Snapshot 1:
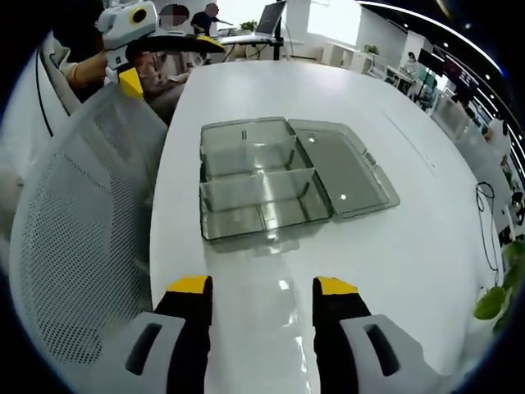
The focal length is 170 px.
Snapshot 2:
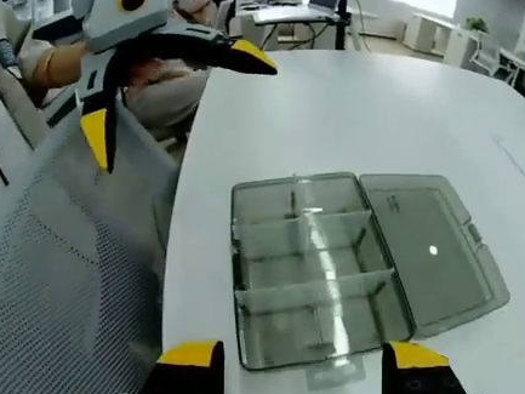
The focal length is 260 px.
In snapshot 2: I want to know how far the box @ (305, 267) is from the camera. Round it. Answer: 22 cm or so.
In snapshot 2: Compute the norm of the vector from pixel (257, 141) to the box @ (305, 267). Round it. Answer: Roughly 20 cm.
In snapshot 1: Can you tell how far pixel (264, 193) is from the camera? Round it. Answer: About 19 cm.
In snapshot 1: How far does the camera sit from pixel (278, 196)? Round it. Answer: It's 20 cm away.
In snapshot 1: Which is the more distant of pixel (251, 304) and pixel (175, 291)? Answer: Pixel (251, 304) is further.
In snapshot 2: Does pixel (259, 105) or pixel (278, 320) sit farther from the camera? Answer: I'd go with pixel (259, 105).
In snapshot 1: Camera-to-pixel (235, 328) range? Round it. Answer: Pixel (235, 328) sits about 13 cm away.
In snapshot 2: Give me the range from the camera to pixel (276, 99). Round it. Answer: Looks like 45 cm.
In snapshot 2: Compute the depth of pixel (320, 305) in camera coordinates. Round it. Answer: Pixel (320, 305) sits about 19 cm away.
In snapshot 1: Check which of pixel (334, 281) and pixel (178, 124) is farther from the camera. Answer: Looks like pixel (178, 124).
